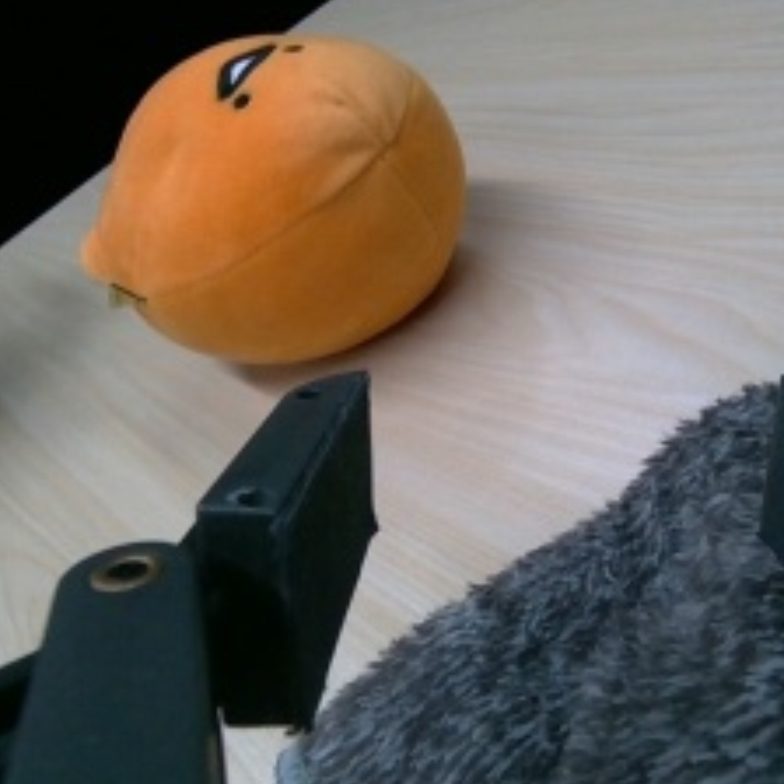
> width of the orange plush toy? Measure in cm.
about 11.5 cm
